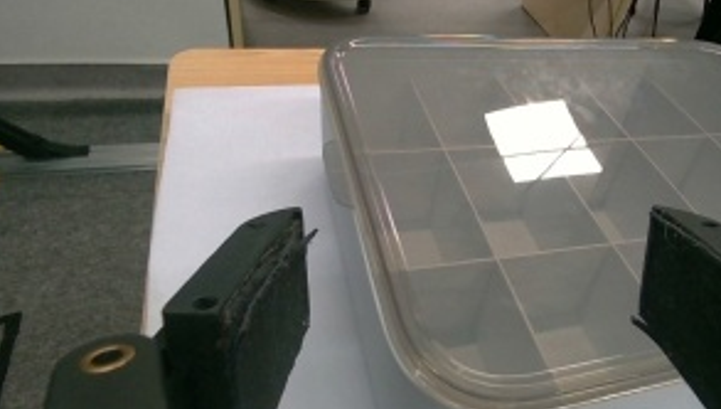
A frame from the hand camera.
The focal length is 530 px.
<question>Which one's nearer, the spot at (530, 218) or the spot at (109, 183)?</question>
<answer>The closer one is the spot at (530, 218).</answer>
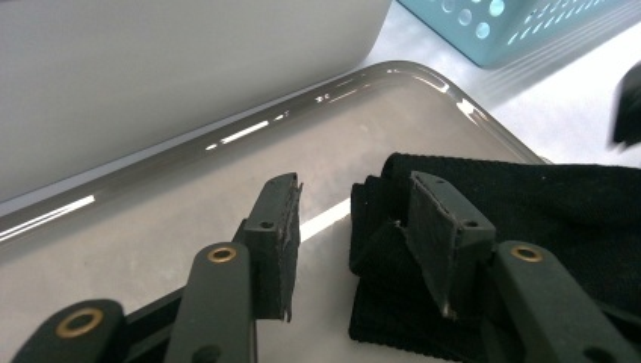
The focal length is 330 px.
<question>Which one's nearer, the spot at (399, 89) or the spot at (307, 37)?</question>
<answer>The closer one is the spot at (307, 37).</answer>
